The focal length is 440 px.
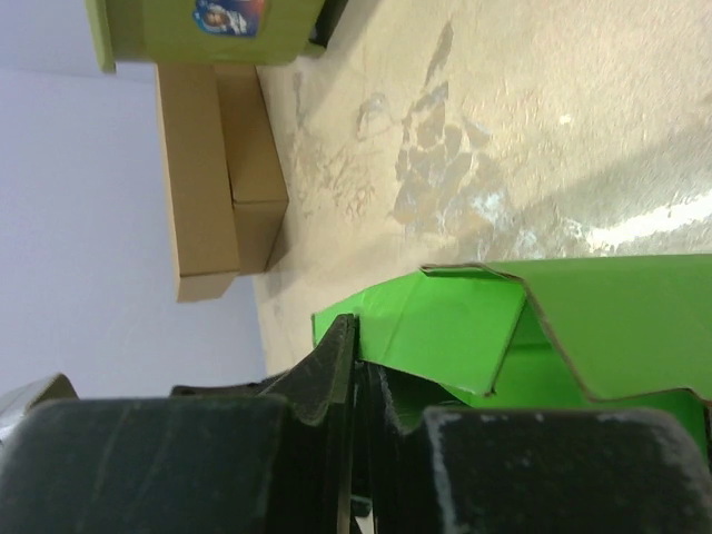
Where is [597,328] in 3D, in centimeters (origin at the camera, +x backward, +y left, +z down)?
(-7.9, -4.2, 1.0)

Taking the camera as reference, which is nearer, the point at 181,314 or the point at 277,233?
the point at 277,233

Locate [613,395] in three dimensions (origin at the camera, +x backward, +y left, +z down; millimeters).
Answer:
(-72, -41, 20)

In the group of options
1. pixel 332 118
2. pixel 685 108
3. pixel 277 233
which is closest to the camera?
pixel 685 108

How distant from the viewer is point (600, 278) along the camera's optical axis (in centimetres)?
8.5

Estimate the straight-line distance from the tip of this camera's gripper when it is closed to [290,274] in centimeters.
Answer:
37.8

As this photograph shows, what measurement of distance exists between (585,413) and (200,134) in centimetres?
50.5

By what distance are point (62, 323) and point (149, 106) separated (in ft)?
1.25

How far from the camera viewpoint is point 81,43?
0.64 metres

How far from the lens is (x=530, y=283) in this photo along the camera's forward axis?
0.263 ft

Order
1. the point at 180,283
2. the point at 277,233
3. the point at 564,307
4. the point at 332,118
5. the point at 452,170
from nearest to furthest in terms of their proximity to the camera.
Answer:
the point at 564,307
the point at 452,170
the point at 332,118
the point at 180,283
the point at 277,233

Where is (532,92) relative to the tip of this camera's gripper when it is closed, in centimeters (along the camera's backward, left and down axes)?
(-2.9, -7.0, -9.2)

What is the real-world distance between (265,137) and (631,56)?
44.3 cm

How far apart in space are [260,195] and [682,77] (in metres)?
0.41

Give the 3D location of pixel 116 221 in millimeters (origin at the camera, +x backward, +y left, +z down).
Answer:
(-683, 391, -82)

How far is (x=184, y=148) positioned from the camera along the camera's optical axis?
459 mm

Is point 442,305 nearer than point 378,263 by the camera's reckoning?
Yes

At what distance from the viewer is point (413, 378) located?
9.3 cm

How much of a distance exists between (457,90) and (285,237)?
1.120 ft

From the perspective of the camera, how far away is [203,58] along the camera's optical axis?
1.076ft

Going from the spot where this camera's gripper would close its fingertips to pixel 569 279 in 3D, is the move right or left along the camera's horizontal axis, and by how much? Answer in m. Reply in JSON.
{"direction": "right", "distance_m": 0.040}

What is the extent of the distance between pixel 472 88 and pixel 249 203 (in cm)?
31.9

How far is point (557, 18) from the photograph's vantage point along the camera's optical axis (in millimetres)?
164

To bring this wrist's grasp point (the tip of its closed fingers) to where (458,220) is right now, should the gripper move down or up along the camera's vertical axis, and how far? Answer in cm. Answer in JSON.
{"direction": "up", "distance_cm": 4.6}

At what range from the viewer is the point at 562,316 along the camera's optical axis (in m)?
0.08

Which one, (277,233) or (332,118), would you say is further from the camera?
(277,233)

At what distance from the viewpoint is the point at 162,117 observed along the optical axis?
1.496 ft
